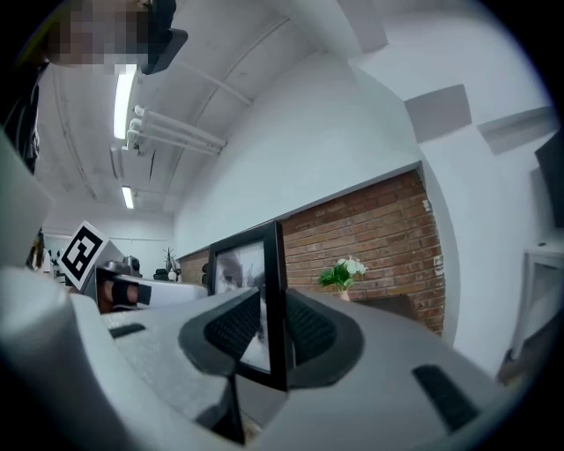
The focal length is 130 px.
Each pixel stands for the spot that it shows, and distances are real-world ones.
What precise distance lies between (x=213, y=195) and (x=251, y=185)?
899 millimetres

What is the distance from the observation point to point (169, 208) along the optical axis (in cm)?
384.8

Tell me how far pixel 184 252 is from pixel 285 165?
320.6 cm

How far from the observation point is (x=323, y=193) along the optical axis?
79.2cm

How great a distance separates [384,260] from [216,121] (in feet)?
8.45

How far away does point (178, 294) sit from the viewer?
0.11 metres

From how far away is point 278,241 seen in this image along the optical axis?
4.72 inches

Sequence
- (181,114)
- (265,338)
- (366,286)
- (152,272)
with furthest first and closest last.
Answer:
(152,272)
(181,114)
(366,286)
(265,338)

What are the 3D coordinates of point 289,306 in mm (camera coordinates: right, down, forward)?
(13, 65, 97)

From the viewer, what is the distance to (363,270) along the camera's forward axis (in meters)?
0.60

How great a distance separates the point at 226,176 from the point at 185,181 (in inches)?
79.42

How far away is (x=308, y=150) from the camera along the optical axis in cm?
87.7

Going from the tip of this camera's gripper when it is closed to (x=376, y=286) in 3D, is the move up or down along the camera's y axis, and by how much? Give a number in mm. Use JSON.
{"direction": "down", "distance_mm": 322}

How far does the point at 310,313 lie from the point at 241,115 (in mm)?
2322

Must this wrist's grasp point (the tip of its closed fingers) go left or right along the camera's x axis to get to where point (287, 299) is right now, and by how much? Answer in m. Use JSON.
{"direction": "right", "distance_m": 0.018}

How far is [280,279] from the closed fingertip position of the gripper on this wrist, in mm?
15

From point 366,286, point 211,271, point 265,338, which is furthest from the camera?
point 366,286

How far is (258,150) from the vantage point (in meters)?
1.25

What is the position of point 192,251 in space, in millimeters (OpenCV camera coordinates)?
(-1655, 540, 2454)

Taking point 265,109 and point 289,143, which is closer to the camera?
point 289,143

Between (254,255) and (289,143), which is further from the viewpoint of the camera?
(289,143)

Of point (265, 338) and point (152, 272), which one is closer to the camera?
point (265, 338)

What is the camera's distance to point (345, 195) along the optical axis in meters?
0.82

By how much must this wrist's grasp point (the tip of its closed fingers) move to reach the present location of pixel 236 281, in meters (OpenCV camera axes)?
(-0.029, 0.002, 0.015)

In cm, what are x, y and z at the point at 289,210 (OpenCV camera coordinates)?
(11.5, -11.0, 96.2)

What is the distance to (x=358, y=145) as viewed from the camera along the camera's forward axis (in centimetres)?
65.1

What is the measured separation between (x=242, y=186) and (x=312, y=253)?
0.98 meters
